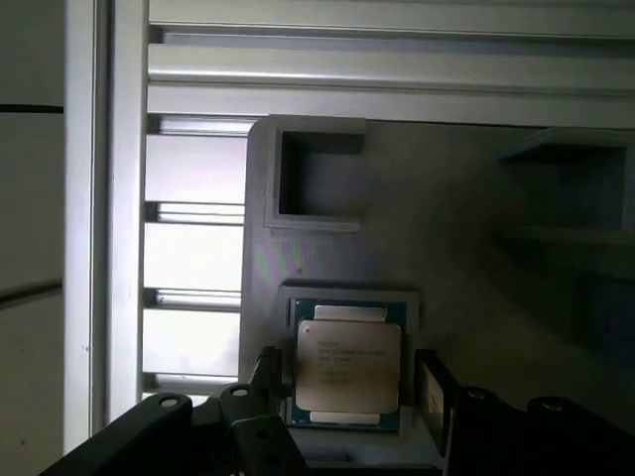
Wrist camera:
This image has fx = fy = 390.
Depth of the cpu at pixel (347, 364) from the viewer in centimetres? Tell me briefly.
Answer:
The cpu at pixel (347, 364) sits about 15.7 centimeters away.
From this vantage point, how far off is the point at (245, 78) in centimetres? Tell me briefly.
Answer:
It's 17.5 centimeters away.
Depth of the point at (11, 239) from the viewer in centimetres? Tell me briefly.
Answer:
100.3 centimeters from the camera.
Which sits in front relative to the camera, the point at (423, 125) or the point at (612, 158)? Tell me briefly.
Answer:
The point at (612, 158), by the look of it.
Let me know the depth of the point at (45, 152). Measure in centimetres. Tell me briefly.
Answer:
Maybe 99.2 centimeters.
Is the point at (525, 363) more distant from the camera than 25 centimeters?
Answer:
no
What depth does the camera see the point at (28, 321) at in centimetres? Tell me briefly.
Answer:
Maybe 101.4 centimeters.
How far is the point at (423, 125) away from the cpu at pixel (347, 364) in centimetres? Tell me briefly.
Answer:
I'd say 10.5 centimeters.
